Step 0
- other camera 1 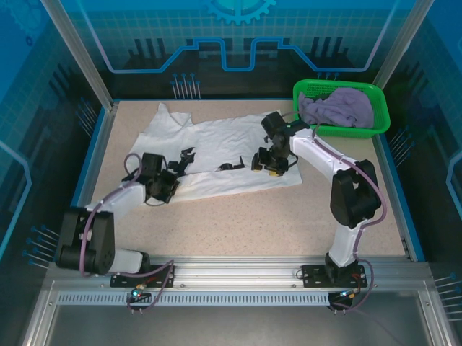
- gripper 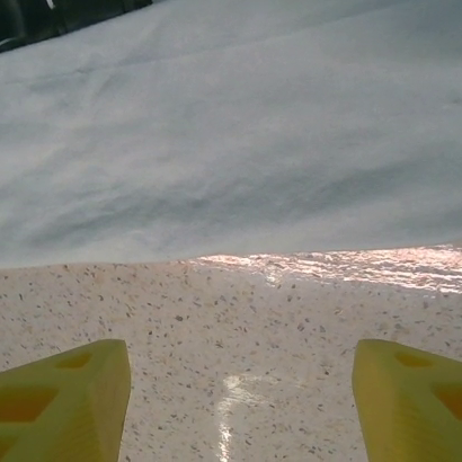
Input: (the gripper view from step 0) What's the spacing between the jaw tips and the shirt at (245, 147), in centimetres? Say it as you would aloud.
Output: ten centimetres
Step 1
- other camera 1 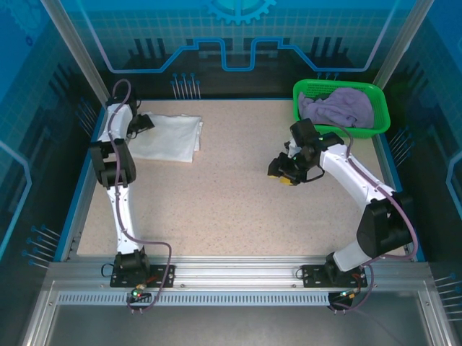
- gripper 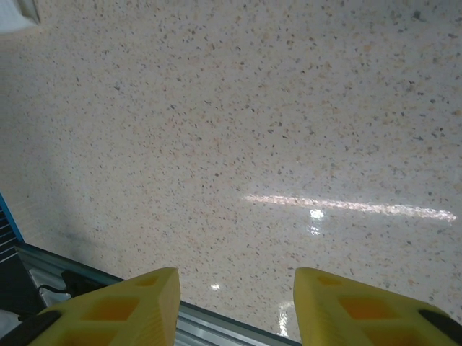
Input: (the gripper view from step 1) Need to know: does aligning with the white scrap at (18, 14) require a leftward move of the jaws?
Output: yes
